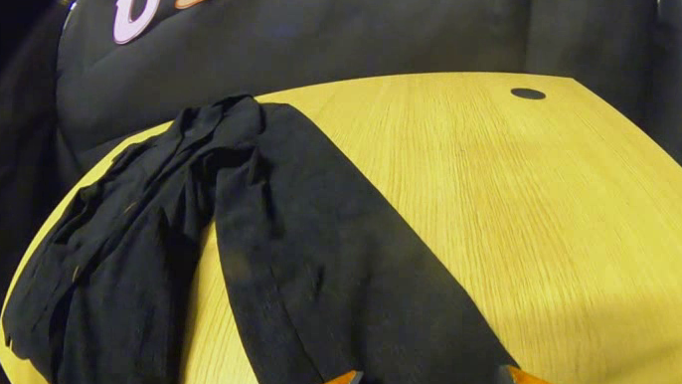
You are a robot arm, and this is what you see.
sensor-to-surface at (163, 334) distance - 17.6 centimetres
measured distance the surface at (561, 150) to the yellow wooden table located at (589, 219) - 11.7 centimetres
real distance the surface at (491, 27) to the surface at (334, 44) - 29.9 centimetres
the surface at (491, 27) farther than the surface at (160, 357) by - 34.5 centimetres
